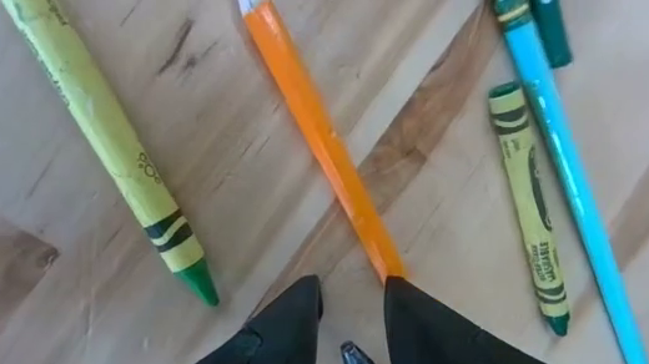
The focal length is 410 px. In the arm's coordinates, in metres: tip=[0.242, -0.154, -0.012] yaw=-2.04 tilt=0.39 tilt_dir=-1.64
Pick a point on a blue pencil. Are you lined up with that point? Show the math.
Blue pencil: at (575, 187)
Where the gripper would land: (354, 298)
Offset right in the image ≈ 0.064 m
Offset up in the image ≈ 0.029 m
Image right, in the arm's axes = (cos(yaw), sin(yaw)) = (cos(-2.04), sin(-2.04)) = (-0.452, -0.892)
Image up, in the arm's axes = (-sin(yaw), cos(yaw)) = (0.892, -0.452)
Move = offset right × image right + offset up × image up = 0.064 × (-0.452, -0.892) + 0.029 × (0.892, -0.452) = (-0.003, -0.070) m
Target = tip + move = (0.242, -0.154) + (-0.003, -0.070) = (0.239, -0.224) m
Length of the move = √((-0.003)² + (-0.070)²) = 0.070 m
Lined up (within 0.02 m)? 0.070 ≥ 0.02, so no
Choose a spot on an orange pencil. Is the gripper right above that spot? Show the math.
Orange pencil: at (321, 142)
Where the gripper would land: (354, 298)
Offset right in the image ≈ -0.013 m
Offset up in the image ≈ 0.041 m
Image right, in the arm's axes = (cos(yaw), sin(yaw)) = (cos(-2.04), sin(-2.04)) = (-0.452, -0.892)
Image up, in the arm's axes = (-sin(yaw), cos(yaw)) = (0.892, -0.452)
Move = offset right × image right + offset up × image up = -0.013 × (-0.452, -0.892) + 0.041 × (0.892, -0.452) = (0.042, -0.007) m
Target = tip + move = (0.242, -0.154) + (0.042, -0.007) = (0.284, -0.161) m
Length of the move = √(0.042² + (-0.007)²) = 0.043 m
Lined up (within 0.02 m)? 0.043 ≥ 0.02, so no
